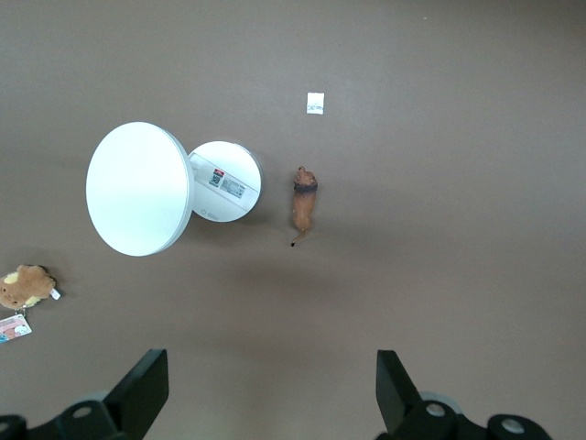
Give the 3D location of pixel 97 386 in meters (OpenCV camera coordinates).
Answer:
(-0.352, 0.288, 0.623)

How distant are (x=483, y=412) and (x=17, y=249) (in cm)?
84.6

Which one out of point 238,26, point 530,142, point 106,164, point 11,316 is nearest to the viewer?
point 106,164

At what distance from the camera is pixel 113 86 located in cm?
51.3

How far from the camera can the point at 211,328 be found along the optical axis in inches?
23.60

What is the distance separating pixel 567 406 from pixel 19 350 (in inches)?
38.26

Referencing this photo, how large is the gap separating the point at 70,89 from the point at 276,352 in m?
0.520

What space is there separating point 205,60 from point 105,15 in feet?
0.490

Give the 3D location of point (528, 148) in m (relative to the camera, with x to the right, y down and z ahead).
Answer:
(0.354, -0.114, 0.534)

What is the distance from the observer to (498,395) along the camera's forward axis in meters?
0.629

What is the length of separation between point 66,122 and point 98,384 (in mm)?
446

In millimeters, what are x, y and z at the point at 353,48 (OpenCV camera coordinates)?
(83, -250, 503)

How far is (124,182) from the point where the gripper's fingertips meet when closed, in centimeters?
21.9

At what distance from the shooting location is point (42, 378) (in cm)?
62.0

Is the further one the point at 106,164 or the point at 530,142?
the point at 530,142

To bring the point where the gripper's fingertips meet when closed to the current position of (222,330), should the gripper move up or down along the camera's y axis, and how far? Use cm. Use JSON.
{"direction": "down", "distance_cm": 11.8}

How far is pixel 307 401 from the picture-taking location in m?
0.631

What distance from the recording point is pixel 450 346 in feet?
1.991

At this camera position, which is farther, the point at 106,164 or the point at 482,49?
the point at 482,49

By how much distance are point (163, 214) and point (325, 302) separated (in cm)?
36.2

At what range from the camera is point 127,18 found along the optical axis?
1.620 feet

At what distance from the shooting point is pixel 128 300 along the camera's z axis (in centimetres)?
58.7

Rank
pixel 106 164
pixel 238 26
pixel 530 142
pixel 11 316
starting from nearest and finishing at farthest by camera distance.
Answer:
pixel 106 164 → pixel 238 26 → pixel 530 142 → pixel 11 316

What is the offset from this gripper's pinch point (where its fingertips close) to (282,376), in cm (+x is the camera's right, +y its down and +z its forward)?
(-1.3, 20.4, 45.6)

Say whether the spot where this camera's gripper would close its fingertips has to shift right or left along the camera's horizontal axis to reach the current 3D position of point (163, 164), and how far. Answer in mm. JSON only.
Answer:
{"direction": "left", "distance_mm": 99}

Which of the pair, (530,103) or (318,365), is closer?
(530,103)

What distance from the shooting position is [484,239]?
56.6 centimetres
